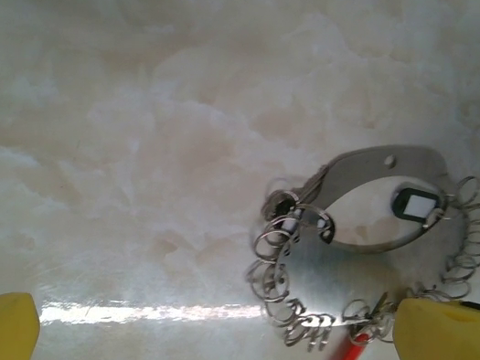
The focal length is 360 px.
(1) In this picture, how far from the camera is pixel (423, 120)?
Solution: That's 25.1 cm.
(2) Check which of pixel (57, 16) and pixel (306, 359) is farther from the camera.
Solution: My answer is pixel (306, 359).
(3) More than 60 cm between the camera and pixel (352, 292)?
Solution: No.
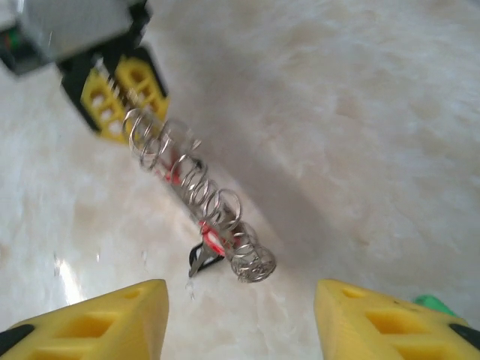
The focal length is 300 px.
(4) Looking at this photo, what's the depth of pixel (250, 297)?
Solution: The camera is 24.4 cm from pixel (250, 297).
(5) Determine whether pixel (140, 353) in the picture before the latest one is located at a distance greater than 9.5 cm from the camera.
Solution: Yes.
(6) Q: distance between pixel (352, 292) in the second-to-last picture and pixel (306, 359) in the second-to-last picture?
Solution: I get 5.5 cm.
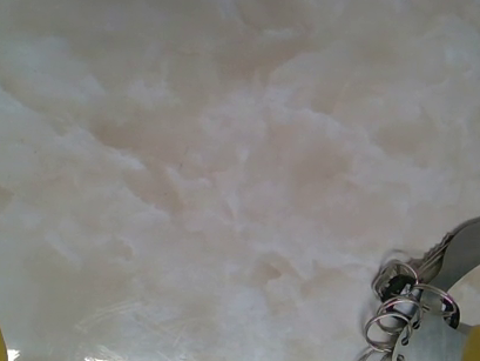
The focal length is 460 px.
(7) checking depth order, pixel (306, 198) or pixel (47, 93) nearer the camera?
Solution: It looks like pixel (47, 93) is nearer.
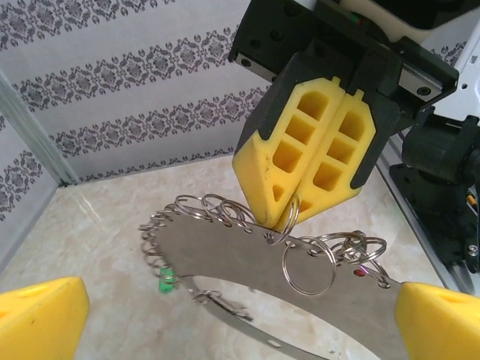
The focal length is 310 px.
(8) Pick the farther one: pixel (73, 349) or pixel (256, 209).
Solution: Pixel (256, 209), by depth.
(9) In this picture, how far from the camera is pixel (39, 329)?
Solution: Pixel (39, 329) sits about 7.3 cm away.
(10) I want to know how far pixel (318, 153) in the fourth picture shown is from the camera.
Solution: 12.5 cm or so.
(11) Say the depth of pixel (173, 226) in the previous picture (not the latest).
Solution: Approximately 20.2 cm.
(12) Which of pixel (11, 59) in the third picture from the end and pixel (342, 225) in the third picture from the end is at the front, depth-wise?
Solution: Pixel (11, 59) in the third picture from the end sits closer.
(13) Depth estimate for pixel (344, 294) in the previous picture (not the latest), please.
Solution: Its depth is about 22.6 cm.
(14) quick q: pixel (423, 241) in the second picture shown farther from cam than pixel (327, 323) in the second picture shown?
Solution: Yes.
